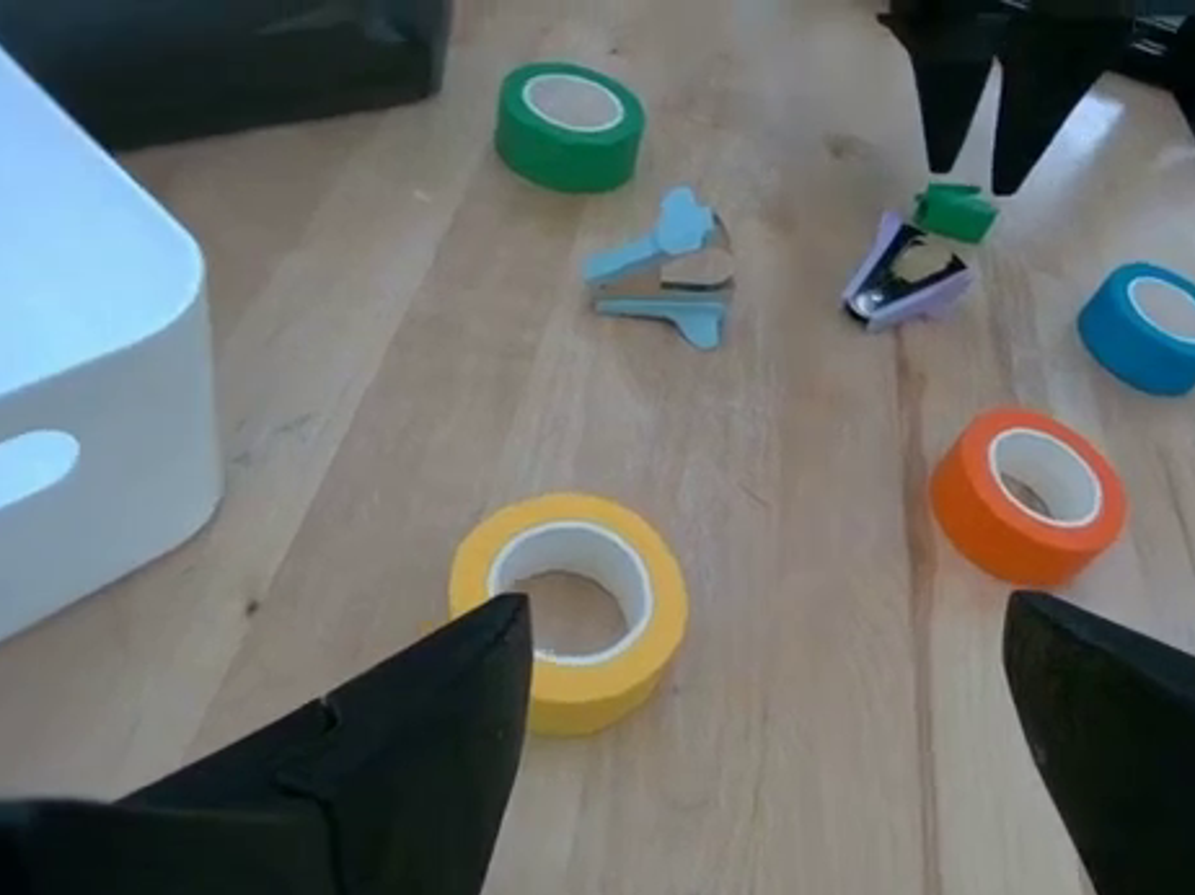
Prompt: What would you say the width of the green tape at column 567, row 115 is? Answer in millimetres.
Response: Close to 60 mm.

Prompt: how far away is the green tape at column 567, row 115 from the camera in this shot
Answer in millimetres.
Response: Somewhere near 352 mm.

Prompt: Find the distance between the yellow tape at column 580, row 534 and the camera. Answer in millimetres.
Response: About 231 mm from the camera.

